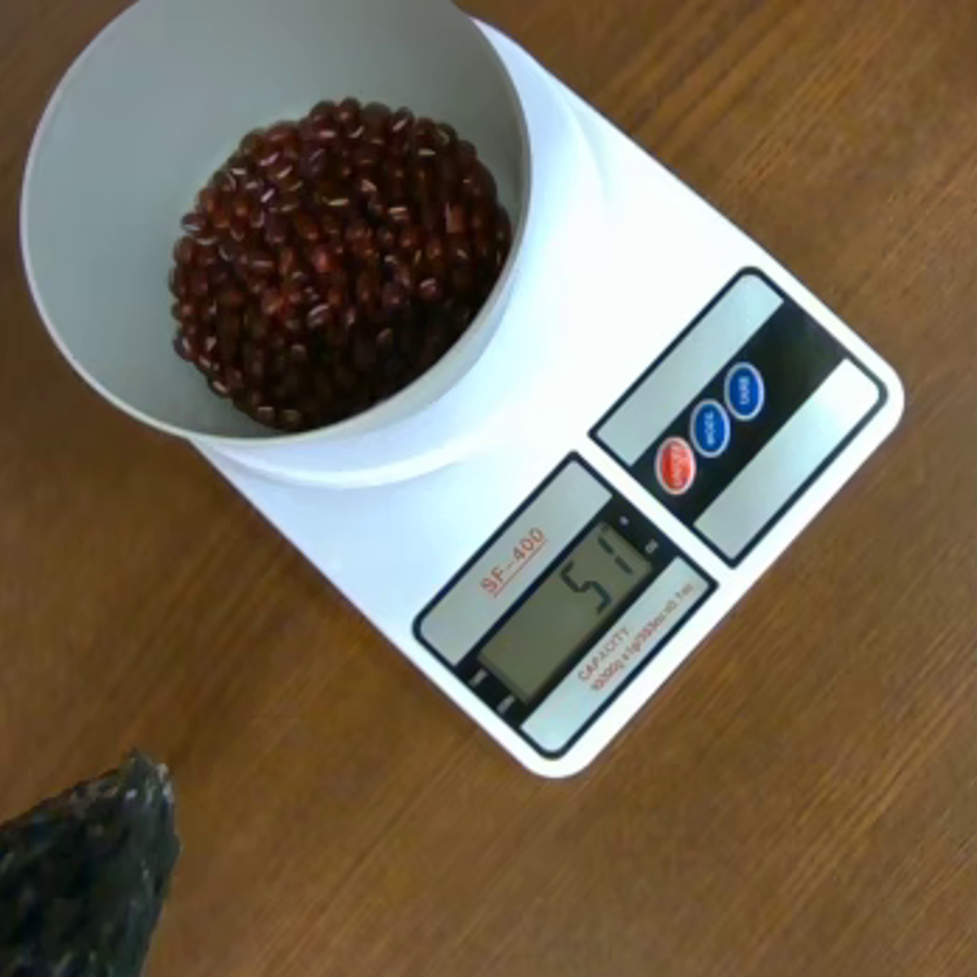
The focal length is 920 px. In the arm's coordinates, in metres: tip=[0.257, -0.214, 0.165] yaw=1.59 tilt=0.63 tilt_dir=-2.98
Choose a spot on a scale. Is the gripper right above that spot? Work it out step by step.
Scale: pixel (672, 405)
Where the gripper would land: (671, 723)
Gap right in the image ≈ 0.002 m
Gap up in the image ≈ 0.089 m
Image right, in the arm's axes = (cos(yaw), sin(yaw)) = (cos(1.59), sin(1.59)) = (-0.019, 1.000)
Image up, in the arm's axes = (-sin(yaw), cos(yaw)) = (-1.000, -0.019)
Move = gap right × image right + gap up × image up = 0.002 × (-0.019, 1.000) + 0.089 × (-1.000, -0.019) = (-0.089, 0.000) m
New position = tip + move = (0.257, -0.214) + (-0.089, 0.000) = (0.168, -0.214) m
Length of the move = √((-0.089)² + 0.000²) = 0.089 m
Lined up (within 0.02 m)? 0.089 ≥ 0.02, so no
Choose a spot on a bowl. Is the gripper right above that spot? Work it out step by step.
Bowl: pixel (203, 68)
Where the gripper would land: (671, 723)
Gap right in the image ≈ -0.116 m
Gap up in the image ≈ 0.165 m
Image right, in the arm's axes = (cos(yaw), sin(yaw)) = (cos(1.59), sin(1.59)) = (-0.019, 1.000)
Image up, in the arm's axes = (-sin(yaw), cos(yaw)) = (-1.000, -0.019)
Move = gap right × image right + gap up × image up = -0.116 × (-0.019, 1.000) + 0.165 × (-1.000, -0.019) = (-0.163, -0.119) m
New position = tip + move = (0.257, -0.214) + (-0.163, -0.119) = (0.094, -0.333) m
Length of the move = √((-0.163)² + (-0.119)²) = 0.202 m
Lined up (within 0.02 m)? 0.202 ≥ 0.02, so no
